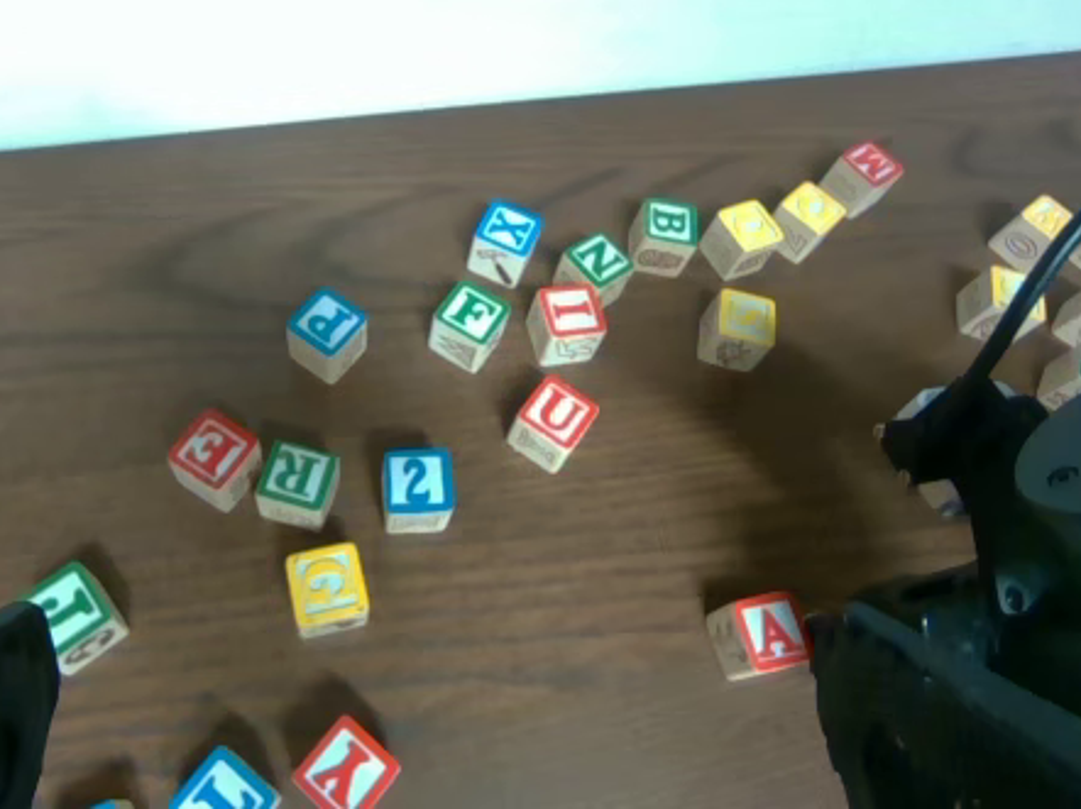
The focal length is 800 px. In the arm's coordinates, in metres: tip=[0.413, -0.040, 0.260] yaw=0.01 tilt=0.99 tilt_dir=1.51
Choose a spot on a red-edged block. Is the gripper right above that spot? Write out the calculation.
Red-edged block: at (213, 458)
Spot straight below the gripper: (354, 772)
Error right in the picture ≈ -0.068 m
Error up in the picture ≈ 0.124 m
Picture right, in the arm's axes = (cos(yaw), sin(yaw)) = (cos(0.01), sin(0.01)) = (1.000, 0.010)
Picture up, in the arm's axes = (-sin(yaw), cos(yaw)) = (-0.010, 1.000)
Move = error right × picture right + error up × picture up = -0.068 × (1.000, 0.010) + 0.124 × (-0.010, 1.000) = (-0.069, 0.123) m
Target = tip + move = (0.413, -0.040) + (-0.069, 0.123) = (0.344, 0.083) m
Distance to move = √((-0.069)² + 0.123²) = 0.141 m
Lined up (within 0.02 m)? 0.141 ≥ 0.02, so no
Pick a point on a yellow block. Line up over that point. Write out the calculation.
Yellow block: at (747, 218)
Spot straight below the gripper: (354, 772)
Error right in the picture ≈ 0.205 m
Error up in the picture ≈ 0.282 m
Picture right, in the arm's axes = (cos(yaw), sin(yaw)) = (cos(0.01), sin(0.01)) = (1.000, 0.010)
Picture up, in the arm's axes = (-sin(yaw), cos(yaw)) = (-0.010, 1.000)
Move = error right × picture right + error up × picture up = 0.205 × (1.000, 0.010) + 0.282 × (-0.010, 1.000) = (0.202, 0.284) m
Target = tip + move = (0.413, -0.040) + (0.202, 0.284) = (0.615, 0.244) m
Distance to move = √(0.202² + 0.284²) = 0.349 m
Lined up before moving (within 0.02 m)? 0.349 ≥ 0.02, so no
